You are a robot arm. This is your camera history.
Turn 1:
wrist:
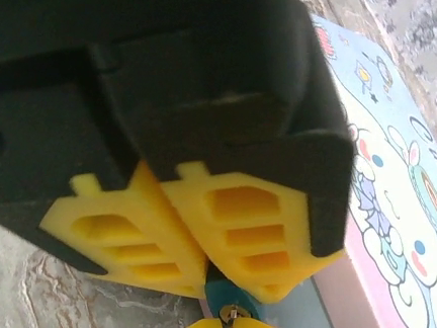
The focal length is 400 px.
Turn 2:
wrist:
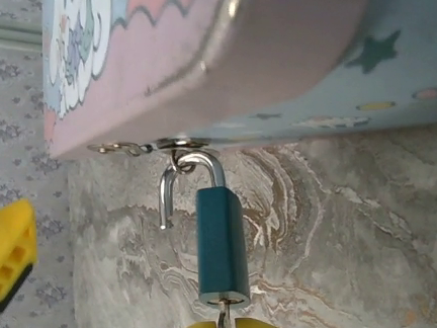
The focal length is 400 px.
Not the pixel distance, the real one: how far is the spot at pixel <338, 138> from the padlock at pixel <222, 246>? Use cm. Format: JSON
{"estimate_cm": 5.8}
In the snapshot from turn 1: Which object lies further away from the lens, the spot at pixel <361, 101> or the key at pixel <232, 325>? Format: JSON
{"estimate": "spot at pixel <361, 101>"}
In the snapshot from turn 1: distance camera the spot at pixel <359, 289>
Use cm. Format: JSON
{"estimate_cm": 11.5}
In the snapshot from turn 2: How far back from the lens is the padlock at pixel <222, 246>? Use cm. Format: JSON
{"estimate_cm": 8.7}
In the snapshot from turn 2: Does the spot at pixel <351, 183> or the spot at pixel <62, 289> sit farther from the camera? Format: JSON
{"estimate": "spot at pixel <62, 289>"}
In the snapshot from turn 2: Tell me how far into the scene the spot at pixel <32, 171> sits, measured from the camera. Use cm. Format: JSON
{"estimate_cm": 70.6}
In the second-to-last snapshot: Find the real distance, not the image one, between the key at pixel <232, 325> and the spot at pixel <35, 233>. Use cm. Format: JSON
{"estimate_cm": 4.5}
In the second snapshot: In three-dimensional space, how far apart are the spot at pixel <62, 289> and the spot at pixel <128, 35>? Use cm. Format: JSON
{"estimate_cm": 70.0}
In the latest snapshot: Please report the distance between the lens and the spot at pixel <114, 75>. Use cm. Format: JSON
{"estimate_cm": 7.5}
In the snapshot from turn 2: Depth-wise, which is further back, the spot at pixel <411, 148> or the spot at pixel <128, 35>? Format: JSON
{"estimate": "spot at pixel <411, 148>"}
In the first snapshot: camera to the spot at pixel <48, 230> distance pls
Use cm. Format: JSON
{"estimate_cm": 6.4}
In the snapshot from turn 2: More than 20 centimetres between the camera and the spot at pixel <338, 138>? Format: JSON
{"estimate": false}
